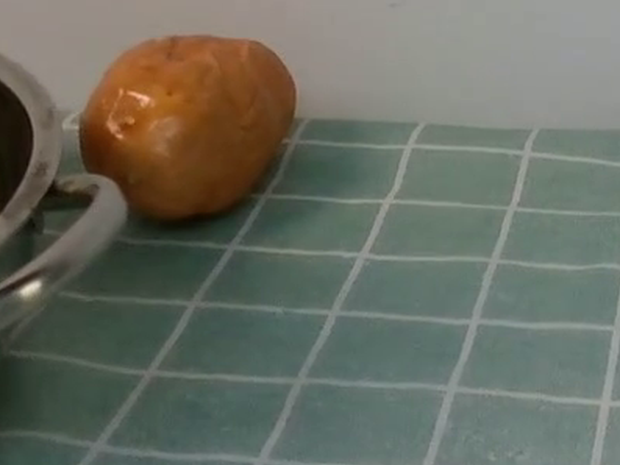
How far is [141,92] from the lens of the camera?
1.707ft

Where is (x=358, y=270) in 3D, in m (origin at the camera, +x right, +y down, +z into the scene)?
(0.017, 0.014, 0.512)

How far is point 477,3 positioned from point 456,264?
12.4cm

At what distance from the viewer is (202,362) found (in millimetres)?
474

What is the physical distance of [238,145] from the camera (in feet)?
1.743

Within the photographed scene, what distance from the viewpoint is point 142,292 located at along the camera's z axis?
20.26 inches

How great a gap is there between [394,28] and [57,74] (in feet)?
0.502

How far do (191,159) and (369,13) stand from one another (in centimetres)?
11.5

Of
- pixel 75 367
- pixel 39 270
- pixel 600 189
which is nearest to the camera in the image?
pixel 39 270

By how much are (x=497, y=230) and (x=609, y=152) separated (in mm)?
74

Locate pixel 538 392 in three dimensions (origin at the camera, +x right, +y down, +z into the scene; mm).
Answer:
(70, 50, 435)

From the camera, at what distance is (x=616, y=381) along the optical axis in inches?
17.08

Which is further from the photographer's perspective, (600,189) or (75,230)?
(600,189)

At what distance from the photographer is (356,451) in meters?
0.422

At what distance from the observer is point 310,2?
1.950 feet

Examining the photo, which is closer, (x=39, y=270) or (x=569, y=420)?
(x=39, y=270)

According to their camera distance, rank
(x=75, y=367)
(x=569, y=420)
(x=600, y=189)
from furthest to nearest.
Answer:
(x=600, y=189), (x=75, y=367), (x=569, y=420)

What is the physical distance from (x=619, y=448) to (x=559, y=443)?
0.058 feet

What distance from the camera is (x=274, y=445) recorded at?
16.96 inches

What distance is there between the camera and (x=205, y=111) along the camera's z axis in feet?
1.706

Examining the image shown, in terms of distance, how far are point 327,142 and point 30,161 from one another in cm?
18.2

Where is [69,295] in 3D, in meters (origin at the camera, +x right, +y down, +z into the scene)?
(-0.081, 0.022, 0.517)
